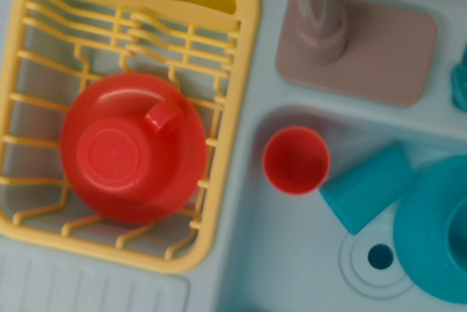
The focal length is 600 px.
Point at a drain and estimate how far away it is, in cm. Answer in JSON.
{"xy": [370, 269], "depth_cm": 42.3}
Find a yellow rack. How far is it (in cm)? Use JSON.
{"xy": [189, 38], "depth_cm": 38.5}
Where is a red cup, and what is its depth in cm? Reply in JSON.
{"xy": [297, 156], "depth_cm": 41.4}
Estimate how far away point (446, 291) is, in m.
0.408
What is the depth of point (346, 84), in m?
0.336
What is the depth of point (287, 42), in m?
0.334
